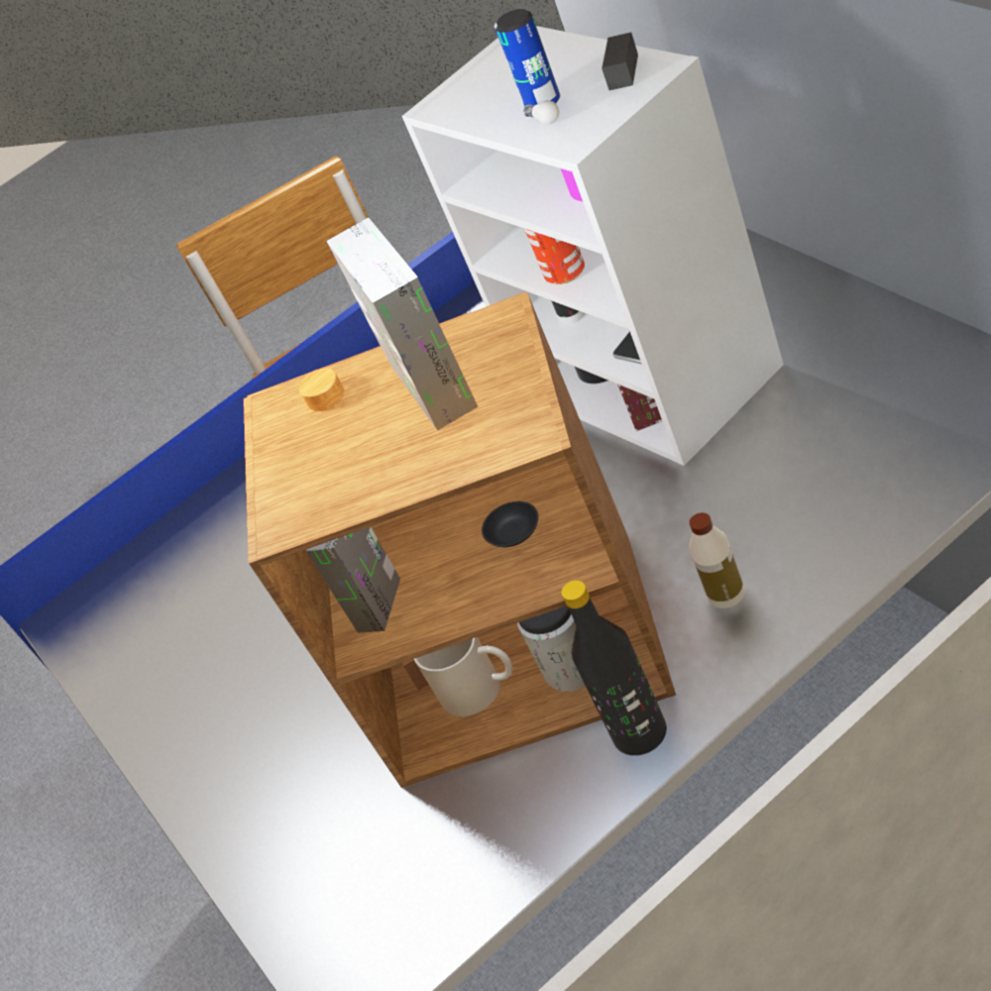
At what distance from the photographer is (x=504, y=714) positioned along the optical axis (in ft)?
6.94

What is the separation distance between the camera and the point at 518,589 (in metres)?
1.94

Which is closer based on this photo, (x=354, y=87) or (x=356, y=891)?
(x=356, y=891)

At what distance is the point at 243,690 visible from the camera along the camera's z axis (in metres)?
2.33

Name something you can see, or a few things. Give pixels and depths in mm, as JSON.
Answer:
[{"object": "can", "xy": [526, 57], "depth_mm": 2034}, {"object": "mug", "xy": [464, 678], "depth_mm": 2083}]

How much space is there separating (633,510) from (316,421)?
0.60 m

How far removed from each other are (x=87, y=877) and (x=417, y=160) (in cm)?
265.7

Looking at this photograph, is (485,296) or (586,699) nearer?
(586,699)

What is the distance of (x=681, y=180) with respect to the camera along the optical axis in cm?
211.8

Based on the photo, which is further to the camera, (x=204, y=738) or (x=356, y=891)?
(x=204, y=738)

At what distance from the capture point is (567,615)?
201.5 cm

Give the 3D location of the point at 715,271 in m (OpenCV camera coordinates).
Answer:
(0.326, -0.332, 2.237)

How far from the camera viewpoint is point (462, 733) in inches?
83.30

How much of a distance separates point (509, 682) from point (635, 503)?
14.37 inches

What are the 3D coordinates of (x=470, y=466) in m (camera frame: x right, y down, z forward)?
(-0.030, -0.034, 1.766)

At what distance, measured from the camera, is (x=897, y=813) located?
176.3cm

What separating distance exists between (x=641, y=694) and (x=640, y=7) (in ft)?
4.01

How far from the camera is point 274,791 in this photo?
2.17m
